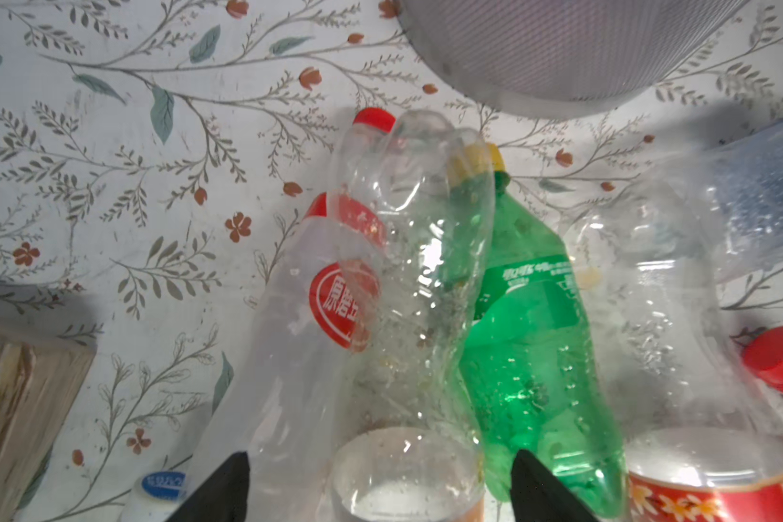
Prompt: My fingers need to get to the orange-labelled bottle at [408, 520]. Left or right, up or down, forward or back, by how much each in metres? Roughly is fine. Return JSON. Positive means right and up and forward.
Response: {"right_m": 0.01, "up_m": -0.02, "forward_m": 0.00}

